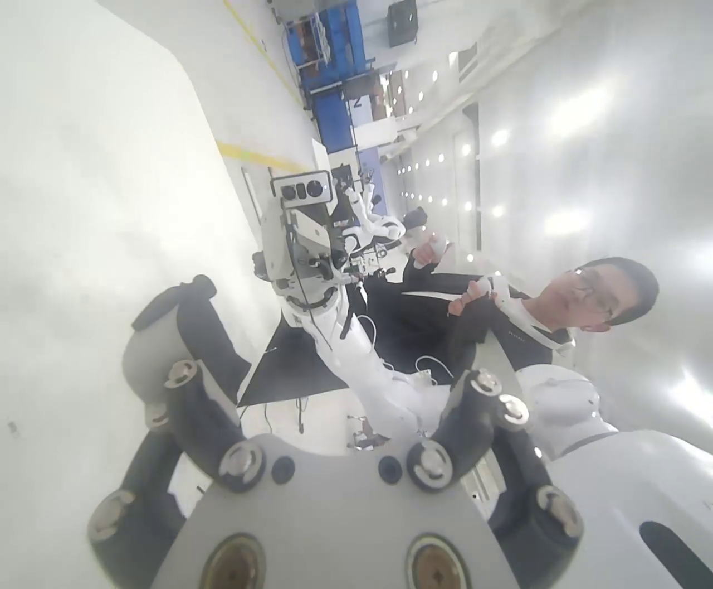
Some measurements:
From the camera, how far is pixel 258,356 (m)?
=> 0.56 metres or so.
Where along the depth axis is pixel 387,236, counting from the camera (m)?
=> About 2.47 metres.
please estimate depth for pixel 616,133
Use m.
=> That's 5.41 metres.
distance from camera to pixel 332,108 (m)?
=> I'd estimate 5.55 metres.
